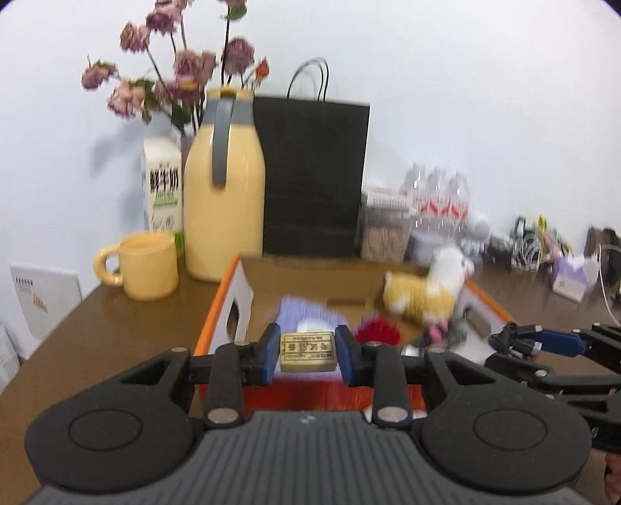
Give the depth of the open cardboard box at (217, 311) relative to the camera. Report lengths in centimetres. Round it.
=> 26 centimetres
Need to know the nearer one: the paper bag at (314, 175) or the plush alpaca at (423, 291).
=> the plush alpaca
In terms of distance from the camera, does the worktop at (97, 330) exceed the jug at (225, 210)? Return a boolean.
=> false
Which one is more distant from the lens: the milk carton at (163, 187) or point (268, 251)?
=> point (268, 251)
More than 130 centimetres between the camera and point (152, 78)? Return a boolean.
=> false
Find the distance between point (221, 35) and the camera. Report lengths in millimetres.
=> 518 millimetres
